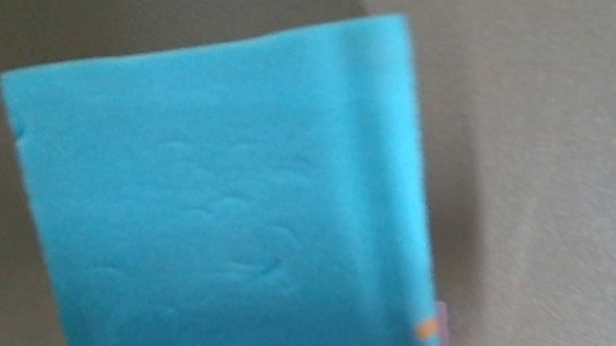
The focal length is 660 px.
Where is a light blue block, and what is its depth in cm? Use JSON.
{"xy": [227, 198], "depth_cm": 10.2}
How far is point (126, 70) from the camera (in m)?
0.10
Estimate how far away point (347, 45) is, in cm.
9.9
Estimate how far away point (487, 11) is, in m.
0.15
